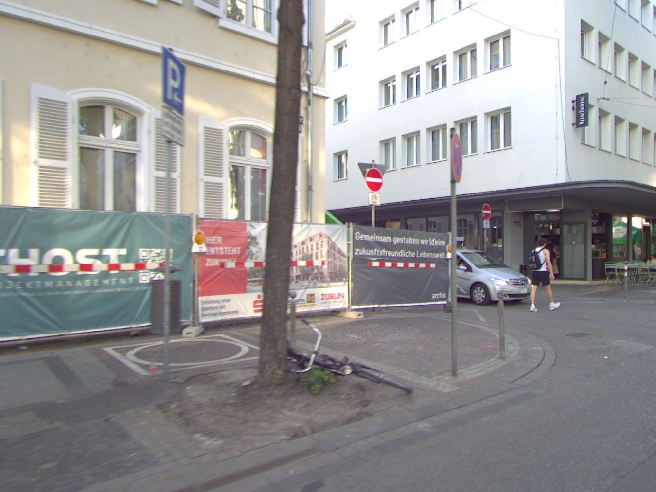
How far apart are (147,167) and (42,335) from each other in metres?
3.11

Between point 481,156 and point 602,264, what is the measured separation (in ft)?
23.3

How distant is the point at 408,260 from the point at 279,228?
22.3ft

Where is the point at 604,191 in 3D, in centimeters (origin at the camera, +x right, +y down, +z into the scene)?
(1054, -201, 1828)

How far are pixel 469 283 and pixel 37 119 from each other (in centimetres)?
1121

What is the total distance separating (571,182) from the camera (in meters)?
16.6

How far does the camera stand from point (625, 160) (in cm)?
2132

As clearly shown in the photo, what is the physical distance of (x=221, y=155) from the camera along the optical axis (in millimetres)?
9344

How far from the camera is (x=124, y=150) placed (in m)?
8.41

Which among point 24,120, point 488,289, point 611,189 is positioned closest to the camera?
point 24,120

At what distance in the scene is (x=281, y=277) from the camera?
5223 mm

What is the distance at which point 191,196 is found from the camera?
901 cm

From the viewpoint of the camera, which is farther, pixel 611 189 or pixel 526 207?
pixel 526 207

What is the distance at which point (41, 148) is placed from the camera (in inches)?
293

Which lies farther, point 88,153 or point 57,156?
point 88,153

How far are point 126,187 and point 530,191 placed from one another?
15.3m

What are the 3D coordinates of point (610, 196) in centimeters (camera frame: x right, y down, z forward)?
(1191, -200, 2023)

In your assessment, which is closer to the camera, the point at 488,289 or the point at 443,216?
the point at 488,289

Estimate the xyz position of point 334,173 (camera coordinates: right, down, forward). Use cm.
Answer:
(40, -419, 2897)

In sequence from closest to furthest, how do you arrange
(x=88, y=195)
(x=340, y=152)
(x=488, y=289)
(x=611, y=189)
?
(x=88, y=195) → (x=488, y=289) → (x=611, y=189) → (x=340, y=152)

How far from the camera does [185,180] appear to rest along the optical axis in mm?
8938

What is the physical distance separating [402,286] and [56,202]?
734 cm

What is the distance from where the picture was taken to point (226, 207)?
9382mm
